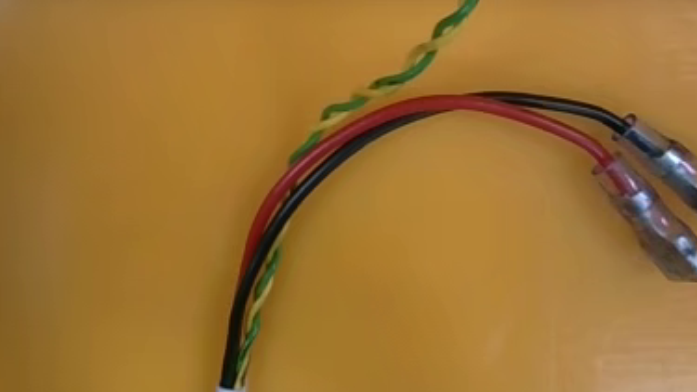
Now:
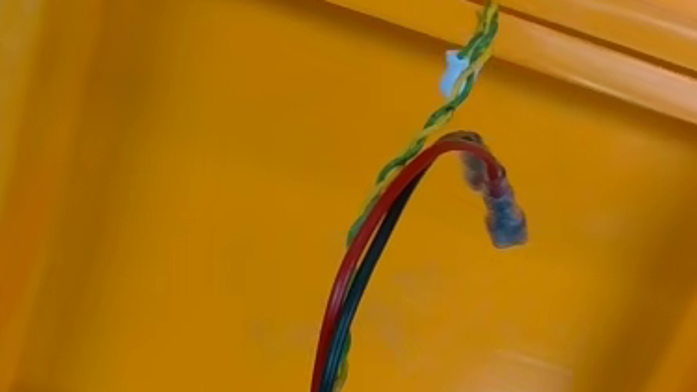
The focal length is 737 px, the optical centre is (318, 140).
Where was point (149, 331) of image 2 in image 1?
out of view
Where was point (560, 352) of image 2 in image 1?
out of view
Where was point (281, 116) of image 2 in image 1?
[391, 276]
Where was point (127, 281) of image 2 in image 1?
out of view
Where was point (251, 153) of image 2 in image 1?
out of view
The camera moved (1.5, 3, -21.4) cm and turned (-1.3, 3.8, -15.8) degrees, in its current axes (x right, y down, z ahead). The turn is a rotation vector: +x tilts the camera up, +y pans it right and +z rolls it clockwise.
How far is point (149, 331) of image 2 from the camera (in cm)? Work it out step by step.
Match in image 1: out of view, so can't triangulate
Estimated depth ≈ 35.1 cm
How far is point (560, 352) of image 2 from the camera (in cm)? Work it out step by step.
Match in image 1: out of view, so can't triangulate
Estimated depth ≈ 35.7 cm
